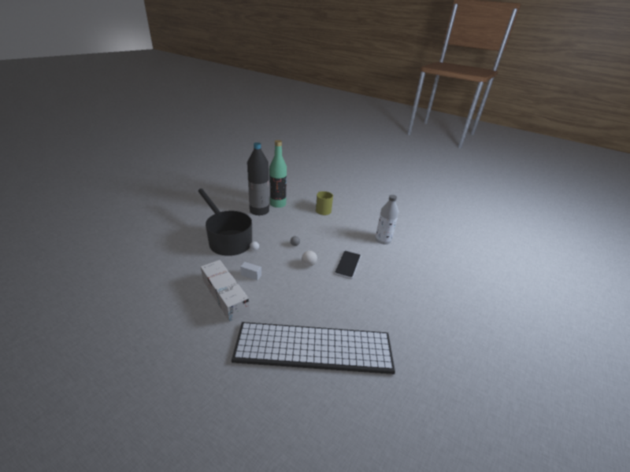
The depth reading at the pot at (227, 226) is 1.36 metres.
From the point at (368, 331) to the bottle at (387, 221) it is 0.48 metres.
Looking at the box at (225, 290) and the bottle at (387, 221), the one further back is the bottle.
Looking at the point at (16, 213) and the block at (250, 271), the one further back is the point at (16, 213).
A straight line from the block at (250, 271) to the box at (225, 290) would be 0.14 metres long.
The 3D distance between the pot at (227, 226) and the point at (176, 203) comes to 0.34 metres.
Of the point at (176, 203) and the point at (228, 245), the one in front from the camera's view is the point at (228, 245).
